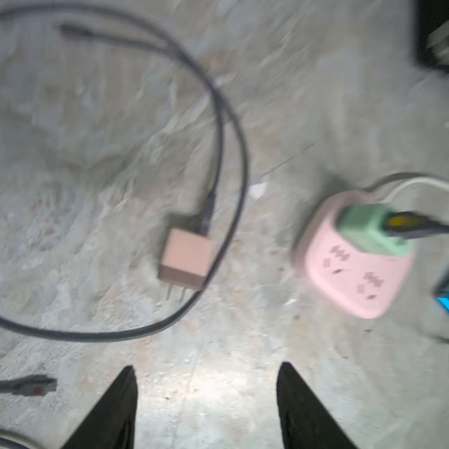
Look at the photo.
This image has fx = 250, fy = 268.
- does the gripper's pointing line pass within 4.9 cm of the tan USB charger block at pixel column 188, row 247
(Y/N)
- Y
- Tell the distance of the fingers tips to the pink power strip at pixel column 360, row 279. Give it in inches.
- Around 8.0 in, I'd say.
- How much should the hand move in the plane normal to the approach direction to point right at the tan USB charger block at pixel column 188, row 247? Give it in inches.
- Move 0.6 in left and 1.0 in down.
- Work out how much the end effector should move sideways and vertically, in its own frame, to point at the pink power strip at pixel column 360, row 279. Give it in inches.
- The gripper should go 5.7 in right and 2.3 in down.
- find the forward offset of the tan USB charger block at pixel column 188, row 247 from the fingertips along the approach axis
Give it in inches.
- 5.0 in forward.
